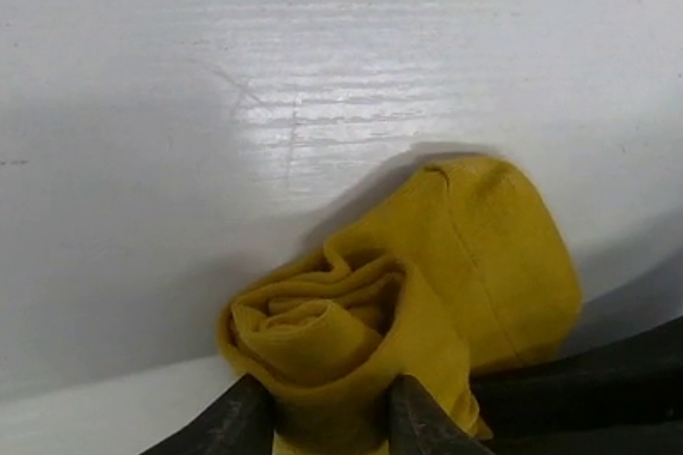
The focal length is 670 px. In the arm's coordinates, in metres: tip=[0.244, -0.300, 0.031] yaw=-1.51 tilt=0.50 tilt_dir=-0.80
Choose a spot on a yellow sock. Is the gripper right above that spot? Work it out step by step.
Yellow sock: pixel (451, 284)
Spot straight below the gripper: (329, 385)
Error right in the picture ≈ 0.036 m
Error up in the picture ≈ 0.012 m
Picture right, in the arm's axes = (cos(yaw), sin(yaw)) = (cos(-1.51), sin(-1.51)) = (0.061, -0.998)
Picture up, in the arm's axes = (-sin(yaw), cos(yaw)) = (0.998, 0.061)
Move = error right * picture right + error up * picture up = 0.036 * (0.061, -0.998) + 0.012 * (0.998, 0.061) = (0.014, -0.035) m
New position = tip + move = (0.244, -0.300) + (0.014, -0.035) = (0.258, -0.335) m
Distance to move = sqrt(0.014^2 + (-0.035)^2) = 0.038 m
Lined up (within 0.02 m)? 0.038 >= 0.02, so no
